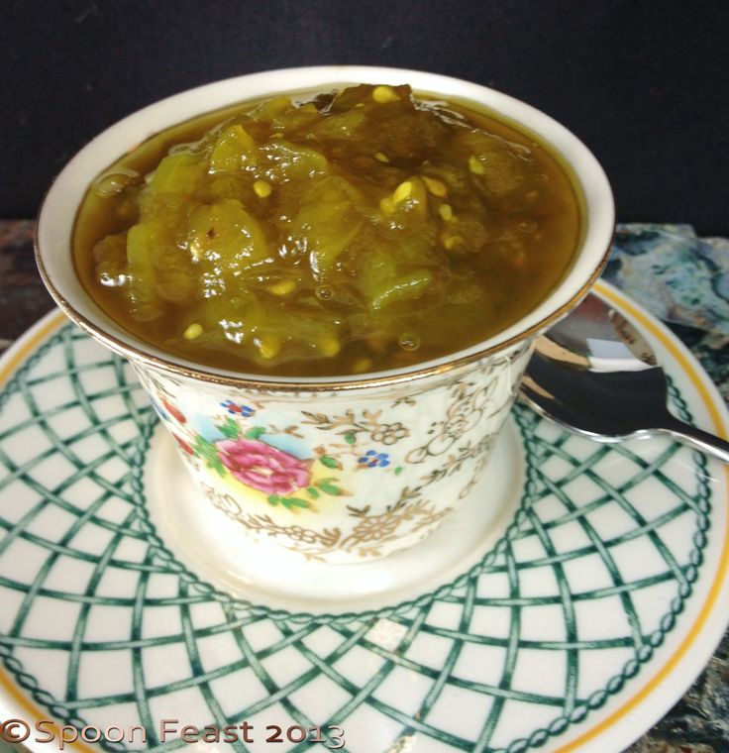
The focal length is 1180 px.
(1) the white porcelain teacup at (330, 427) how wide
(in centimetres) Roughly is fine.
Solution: Around 8 cm, I'd say.
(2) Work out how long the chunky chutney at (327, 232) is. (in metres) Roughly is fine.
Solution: It's 0.08 m long.
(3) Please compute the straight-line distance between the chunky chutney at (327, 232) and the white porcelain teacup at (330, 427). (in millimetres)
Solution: Around 29 mm.
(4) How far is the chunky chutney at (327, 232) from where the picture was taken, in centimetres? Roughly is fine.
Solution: 18 cm or so.
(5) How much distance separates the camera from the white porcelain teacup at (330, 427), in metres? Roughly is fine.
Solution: Close to 0.18 m.
